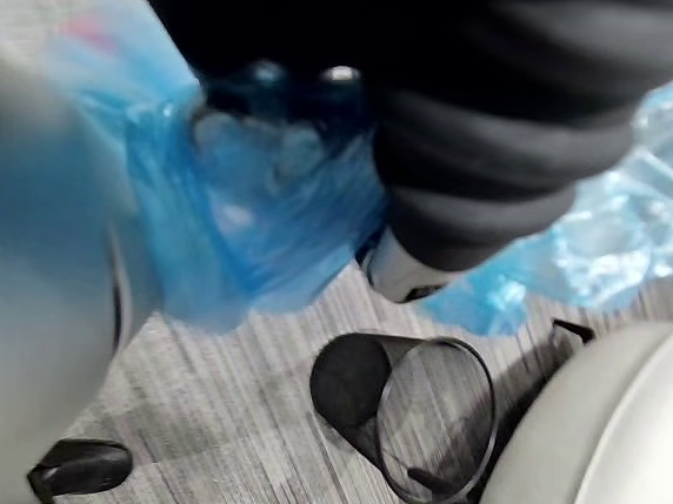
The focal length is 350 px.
From the lens, the surface at column 571, row 328 is about 101.1 cm away.
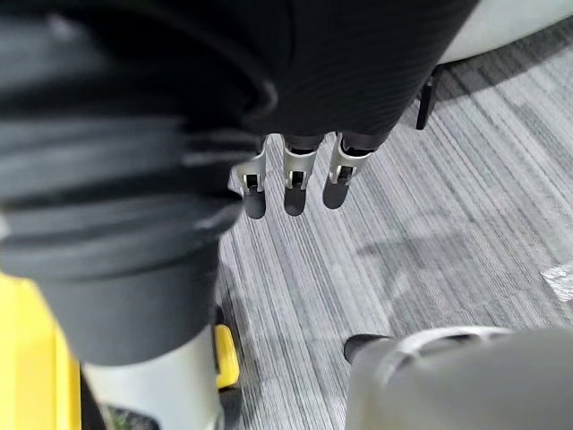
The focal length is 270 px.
From the lens, the surface at column 407, row 185 is about 60.0 cm away.
